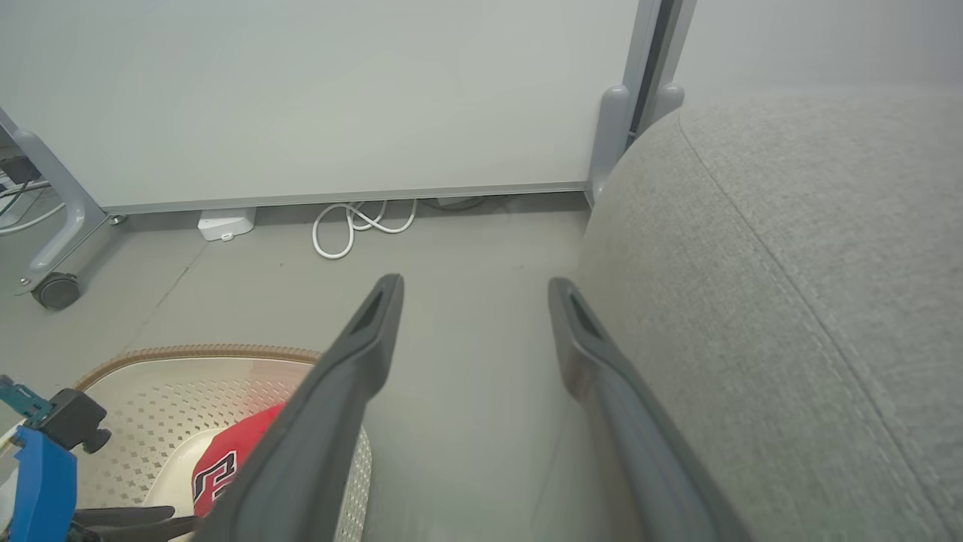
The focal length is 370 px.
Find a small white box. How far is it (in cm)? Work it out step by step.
Pixel: (225, 223)
Edge pixels: (197, 226), (253, 223)
Apparent size = √((253 - 197)² + (226 - 223)²) = 56 px
True size ≈ 10.1 cm
Distance = focal length · true size / apparent size = 370 · 10.1 / 56 = 66.7 cm
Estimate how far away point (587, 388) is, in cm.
7.6
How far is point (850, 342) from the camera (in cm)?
12.3
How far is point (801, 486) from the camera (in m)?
0.12
